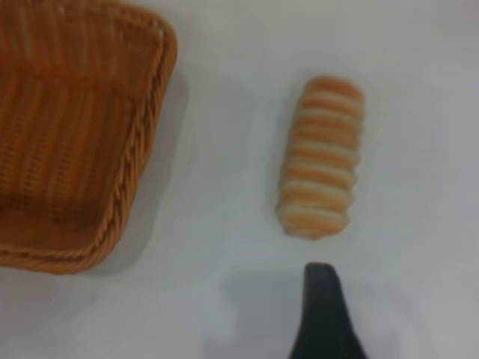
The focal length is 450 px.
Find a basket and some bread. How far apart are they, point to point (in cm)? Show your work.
Basket: at (87, 65), depth ≈ 39.1 cm
Bread: at (318, 179), depth ≈ 36.6 cm
Difference in the image plane ≈ 21.6 cm
Depth difference = 39.1 - 36.6 = 2.5 cm
Total distance = √(difference in the image plane² + depth difference²) = √(21.6² + 2.5²) = 21.7 cm
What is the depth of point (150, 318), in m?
0.368
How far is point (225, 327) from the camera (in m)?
0.370
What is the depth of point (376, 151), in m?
0.418
